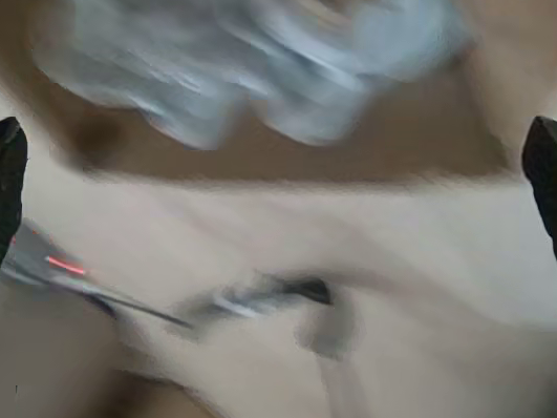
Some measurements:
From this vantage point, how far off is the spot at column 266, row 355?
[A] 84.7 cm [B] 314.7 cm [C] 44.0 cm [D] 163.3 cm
[A]
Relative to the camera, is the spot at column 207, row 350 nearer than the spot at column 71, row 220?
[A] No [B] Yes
[A]
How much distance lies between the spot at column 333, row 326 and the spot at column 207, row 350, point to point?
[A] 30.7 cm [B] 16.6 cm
[A]
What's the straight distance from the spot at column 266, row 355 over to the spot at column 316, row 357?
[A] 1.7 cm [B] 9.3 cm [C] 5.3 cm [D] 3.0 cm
[B]
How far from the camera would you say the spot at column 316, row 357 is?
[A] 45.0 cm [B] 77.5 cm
[B]
